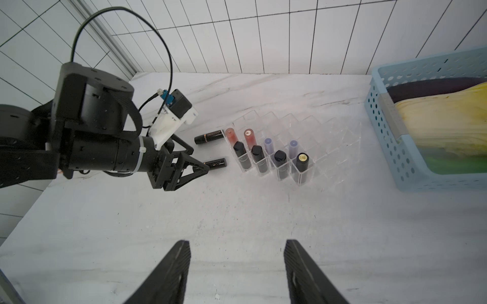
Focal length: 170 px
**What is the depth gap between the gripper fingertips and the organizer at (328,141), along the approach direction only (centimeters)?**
27.2

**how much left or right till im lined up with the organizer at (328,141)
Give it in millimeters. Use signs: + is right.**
195

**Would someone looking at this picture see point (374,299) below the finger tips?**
yes

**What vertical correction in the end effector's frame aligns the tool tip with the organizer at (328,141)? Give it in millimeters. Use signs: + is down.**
56

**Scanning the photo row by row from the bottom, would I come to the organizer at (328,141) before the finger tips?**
no

